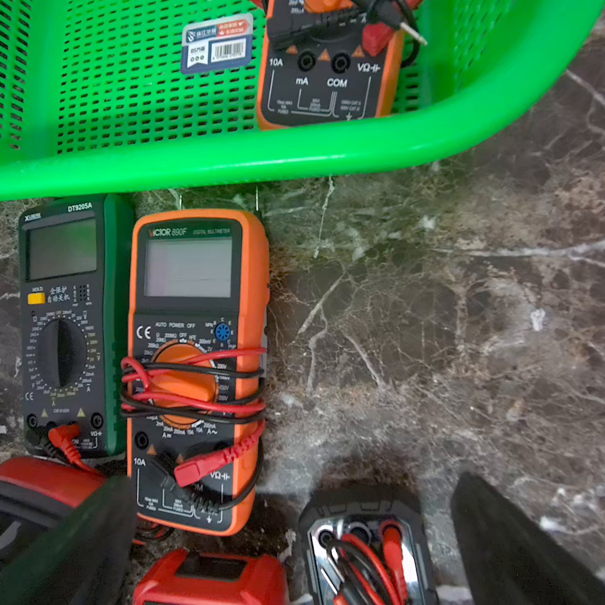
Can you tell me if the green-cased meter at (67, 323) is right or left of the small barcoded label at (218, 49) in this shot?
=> Left
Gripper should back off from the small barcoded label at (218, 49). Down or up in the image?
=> Down
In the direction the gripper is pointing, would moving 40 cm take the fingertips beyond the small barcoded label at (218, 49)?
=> Yes
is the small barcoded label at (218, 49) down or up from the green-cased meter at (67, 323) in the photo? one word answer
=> Up
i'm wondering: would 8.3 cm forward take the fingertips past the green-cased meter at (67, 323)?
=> No
